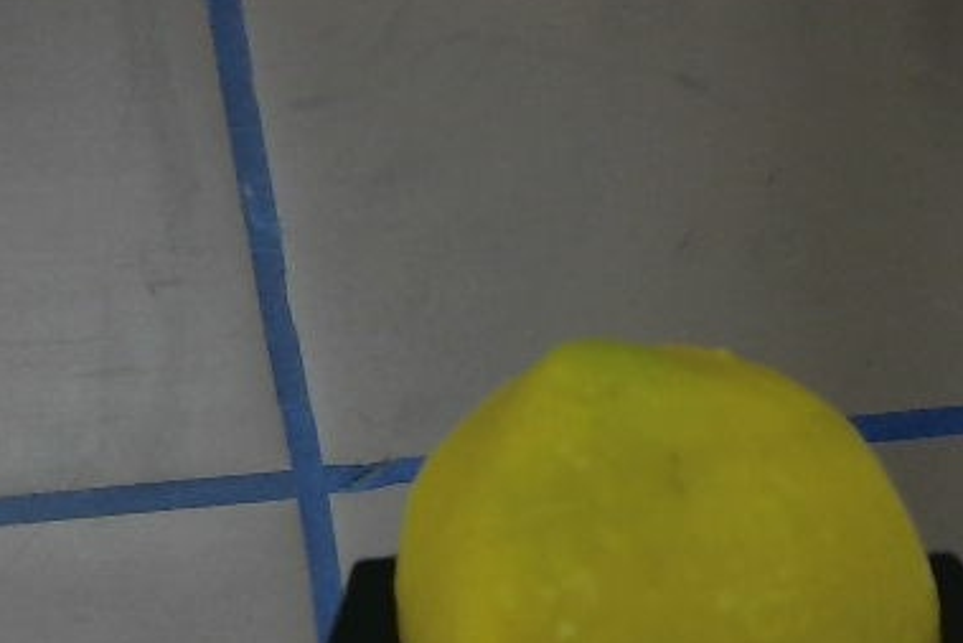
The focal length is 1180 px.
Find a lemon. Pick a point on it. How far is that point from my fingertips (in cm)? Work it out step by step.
Where the fingertips would meet: pixel (654, 617), depth ~ 16.0 cm
Lemon: pixel (666, 583), depth ~ 13.5 cm
Forward = object depth - fingertip depth = 13.5 - 16.0 = -2.5 cm
Right of the fingertips ~ -0.1 cm
Down from the fingertips ~ -1.3 cm
Total distance = sqrt(forward**2 + right**2 + down**2) = sqrt((-2.5)**2 + (-0.1)**2 + (-1.3)**2) = 2.8 cm
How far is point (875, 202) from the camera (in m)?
0.351
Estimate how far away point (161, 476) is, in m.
0.370
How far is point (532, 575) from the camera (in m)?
0.136
